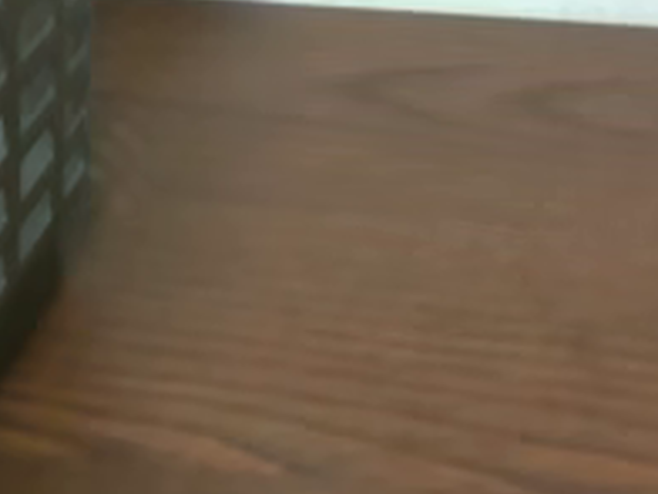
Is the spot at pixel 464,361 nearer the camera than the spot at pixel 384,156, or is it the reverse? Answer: the spot at pixel 464,361
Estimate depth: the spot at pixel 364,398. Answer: 35.1 cm
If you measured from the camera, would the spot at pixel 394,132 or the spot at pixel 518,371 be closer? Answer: the spot at pixel 518,371
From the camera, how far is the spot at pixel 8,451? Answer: 32.7 cm
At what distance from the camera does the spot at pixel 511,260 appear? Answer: 41.5 cm
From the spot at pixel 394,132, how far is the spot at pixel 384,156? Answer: 2.1 cm
